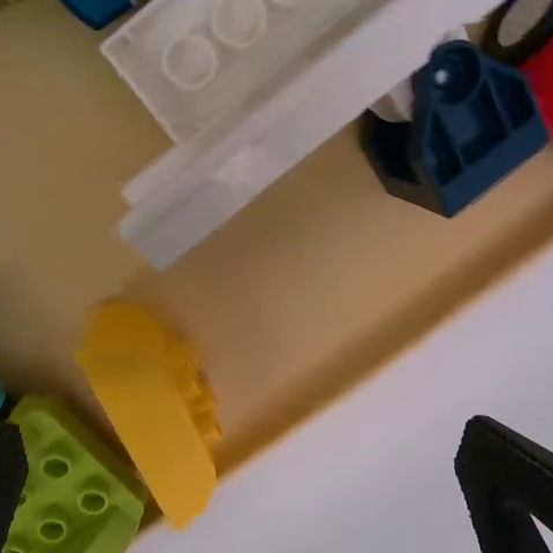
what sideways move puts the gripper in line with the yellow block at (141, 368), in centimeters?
left by 2.7 centimeters
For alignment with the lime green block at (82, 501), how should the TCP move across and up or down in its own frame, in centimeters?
left by 5.0 centimeters / down by 5.0 centimeters
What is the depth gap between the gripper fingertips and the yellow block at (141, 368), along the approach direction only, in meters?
0.025 meters
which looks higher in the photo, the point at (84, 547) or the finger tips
the finger tips
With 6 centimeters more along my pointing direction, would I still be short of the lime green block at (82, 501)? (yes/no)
no
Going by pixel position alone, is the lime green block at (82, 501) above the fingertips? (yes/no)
no
